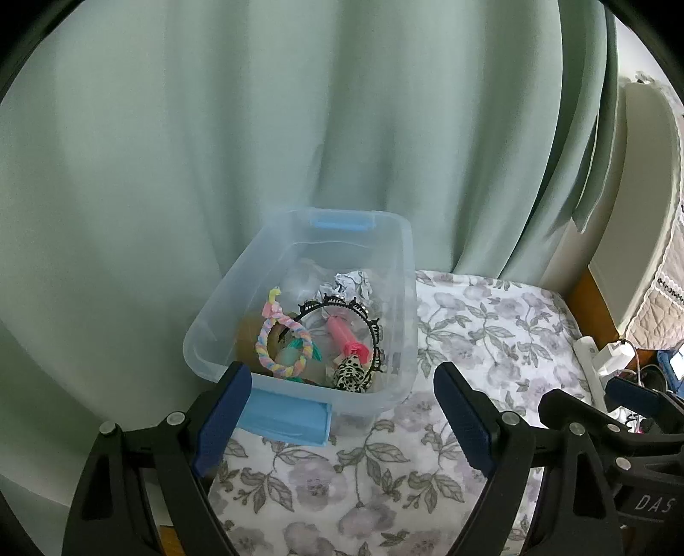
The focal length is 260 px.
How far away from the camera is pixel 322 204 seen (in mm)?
485

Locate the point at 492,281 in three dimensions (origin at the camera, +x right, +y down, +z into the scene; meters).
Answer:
(0.329, -0.024, 0.503)

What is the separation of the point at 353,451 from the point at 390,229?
0.333 metres

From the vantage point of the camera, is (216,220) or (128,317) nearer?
(128,317)

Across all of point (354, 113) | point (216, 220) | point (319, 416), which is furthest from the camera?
point (216, 220)

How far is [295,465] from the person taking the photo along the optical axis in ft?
0.961

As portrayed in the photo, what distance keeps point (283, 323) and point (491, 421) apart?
0.236 meters

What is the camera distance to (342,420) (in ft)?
1.121

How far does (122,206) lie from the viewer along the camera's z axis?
23.8cm

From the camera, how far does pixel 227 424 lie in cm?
8.3

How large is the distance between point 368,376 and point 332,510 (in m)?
0.187

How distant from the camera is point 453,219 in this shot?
453mm

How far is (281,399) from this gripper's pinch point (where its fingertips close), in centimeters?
10.7

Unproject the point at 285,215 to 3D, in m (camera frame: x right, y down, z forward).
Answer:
(-0.098, -0.137, 0.450)

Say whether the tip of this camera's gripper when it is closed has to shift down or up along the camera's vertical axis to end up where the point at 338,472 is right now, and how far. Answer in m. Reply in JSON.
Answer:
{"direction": "down", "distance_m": 0.199}

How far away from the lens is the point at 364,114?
12.75 inches

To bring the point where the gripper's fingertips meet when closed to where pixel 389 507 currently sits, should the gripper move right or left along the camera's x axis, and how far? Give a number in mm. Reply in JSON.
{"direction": "right", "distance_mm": 62}

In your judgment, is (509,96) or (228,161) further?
(228,161)

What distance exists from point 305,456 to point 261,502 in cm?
9.3

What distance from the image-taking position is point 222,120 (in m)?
0.311

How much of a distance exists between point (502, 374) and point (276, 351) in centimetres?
36.6

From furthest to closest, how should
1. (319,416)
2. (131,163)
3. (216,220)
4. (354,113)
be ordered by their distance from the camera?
(216,220) > (354,113) > (131,163) > (319,416)

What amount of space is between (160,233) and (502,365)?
1.927 feet

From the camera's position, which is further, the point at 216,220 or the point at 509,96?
the point at 216,220

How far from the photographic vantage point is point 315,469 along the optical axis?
0.289m

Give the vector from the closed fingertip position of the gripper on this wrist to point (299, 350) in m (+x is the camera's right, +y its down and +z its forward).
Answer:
(-0.042, 0.026, 0.136)

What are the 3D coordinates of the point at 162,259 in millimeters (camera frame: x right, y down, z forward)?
(-266, -49, 328)
